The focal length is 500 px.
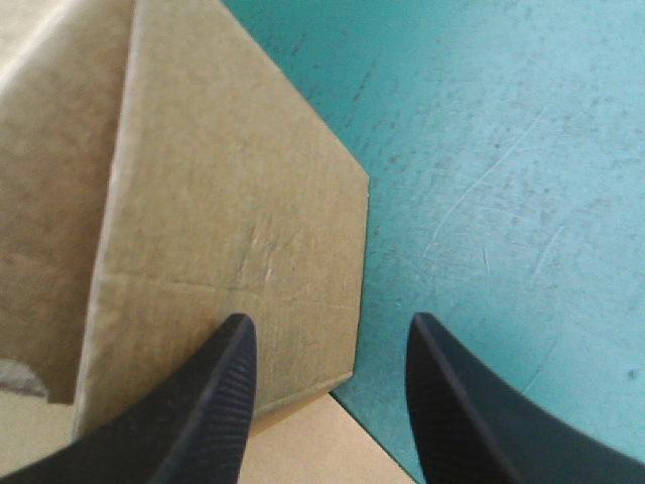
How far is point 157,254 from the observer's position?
0.103 m

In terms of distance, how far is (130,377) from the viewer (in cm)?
9.7

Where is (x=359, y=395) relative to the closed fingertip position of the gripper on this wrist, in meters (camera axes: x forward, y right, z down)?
(0.122, 0.017, 0.054)

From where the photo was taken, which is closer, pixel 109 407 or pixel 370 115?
pixel 109 407

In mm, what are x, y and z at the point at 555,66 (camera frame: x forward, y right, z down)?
(245, 114, -74)

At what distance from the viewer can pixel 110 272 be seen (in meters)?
0.093

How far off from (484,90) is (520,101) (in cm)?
1.8

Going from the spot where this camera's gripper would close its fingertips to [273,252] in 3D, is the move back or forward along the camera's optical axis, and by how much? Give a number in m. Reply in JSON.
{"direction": "forward", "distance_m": 0.030}

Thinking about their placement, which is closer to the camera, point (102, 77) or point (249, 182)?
point (102, 77)

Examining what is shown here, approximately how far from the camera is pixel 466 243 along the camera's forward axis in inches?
9.59

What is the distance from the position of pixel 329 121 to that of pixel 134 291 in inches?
7.69

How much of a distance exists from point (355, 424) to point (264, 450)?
0.160ft

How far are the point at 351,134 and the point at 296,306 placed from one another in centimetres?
12.7

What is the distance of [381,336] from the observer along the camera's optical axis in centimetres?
24.7

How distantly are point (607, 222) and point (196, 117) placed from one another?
7.74 inches

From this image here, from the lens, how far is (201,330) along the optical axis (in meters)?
0.116

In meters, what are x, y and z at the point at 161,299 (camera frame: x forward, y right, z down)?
(0.104, -0.033, 0.017)

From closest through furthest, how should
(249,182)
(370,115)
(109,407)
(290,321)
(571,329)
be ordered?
(109,407), (249,182), (290,321), (571,329), (370,115)

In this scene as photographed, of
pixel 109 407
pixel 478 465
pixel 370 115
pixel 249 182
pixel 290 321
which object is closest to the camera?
pixel 478 465

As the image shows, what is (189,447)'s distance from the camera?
0.230 feet

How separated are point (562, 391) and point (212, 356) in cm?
18.4

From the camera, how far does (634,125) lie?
23.1cm

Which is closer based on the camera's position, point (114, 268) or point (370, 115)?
point (114, 268)

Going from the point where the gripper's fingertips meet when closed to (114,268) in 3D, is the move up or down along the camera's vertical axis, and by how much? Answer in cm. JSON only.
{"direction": "up", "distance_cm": 2.3}

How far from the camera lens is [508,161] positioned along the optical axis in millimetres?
244

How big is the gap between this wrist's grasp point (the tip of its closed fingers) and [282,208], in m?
0.051

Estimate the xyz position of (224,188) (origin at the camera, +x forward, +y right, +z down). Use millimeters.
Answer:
(123, -24, -8)
